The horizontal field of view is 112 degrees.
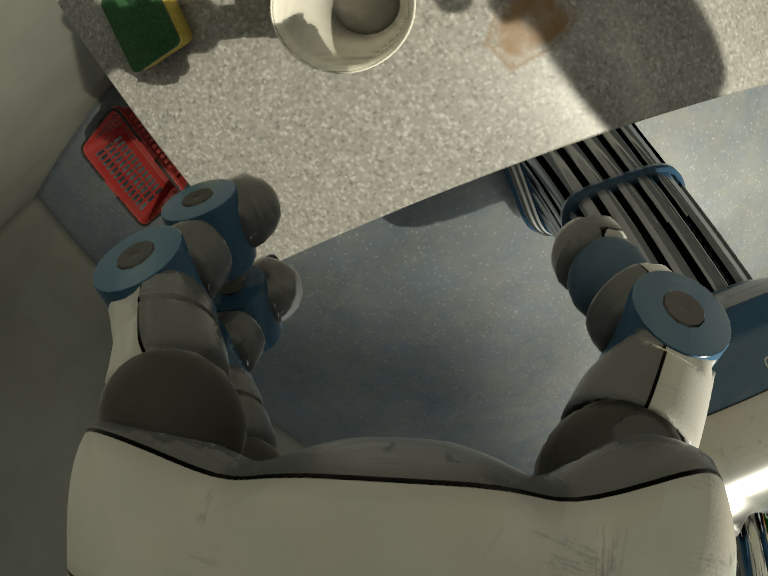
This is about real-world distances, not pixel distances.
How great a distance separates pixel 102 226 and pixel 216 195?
211.4 centimetres

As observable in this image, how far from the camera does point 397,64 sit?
0.310 metres

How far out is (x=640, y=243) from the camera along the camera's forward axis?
56.4cm

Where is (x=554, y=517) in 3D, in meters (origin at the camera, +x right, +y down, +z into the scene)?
(0.017, 0.023, 0.033)

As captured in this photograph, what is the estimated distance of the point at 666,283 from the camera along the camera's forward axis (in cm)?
7.3

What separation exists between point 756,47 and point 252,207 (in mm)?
491

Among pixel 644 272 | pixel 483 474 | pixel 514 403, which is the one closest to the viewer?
pixel 483 474

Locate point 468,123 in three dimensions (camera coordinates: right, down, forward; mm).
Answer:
(80, -155, 341)

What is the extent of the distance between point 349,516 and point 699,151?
169.5cm

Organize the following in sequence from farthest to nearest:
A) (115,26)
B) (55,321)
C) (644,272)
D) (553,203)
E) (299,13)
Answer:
(55,321) > (553,203) > (115,26) > (299,13) > (644,272)

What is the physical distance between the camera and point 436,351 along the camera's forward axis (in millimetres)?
1986

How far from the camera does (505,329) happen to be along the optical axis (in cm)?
182.8

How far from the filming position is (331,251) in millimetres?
1619

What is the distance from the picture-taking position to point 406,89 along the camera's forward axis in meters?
0.326

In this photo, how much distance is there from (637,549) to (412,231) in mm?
1506

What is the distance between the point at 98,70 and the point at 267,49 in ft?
3.749

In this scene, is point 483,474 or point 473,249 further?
point 473,249

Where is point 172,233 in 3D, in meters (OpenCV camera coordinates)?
(-0.047, -0.012, 0.077)

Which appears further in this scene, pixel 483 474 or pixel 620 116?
pixel 620 116

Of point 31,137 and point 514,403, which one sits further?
point 514,403

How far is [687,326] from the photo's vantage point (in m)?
0.063

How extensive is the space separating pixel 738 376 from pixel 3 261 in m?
2.521

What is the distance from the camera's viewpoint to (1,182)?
91.5cm
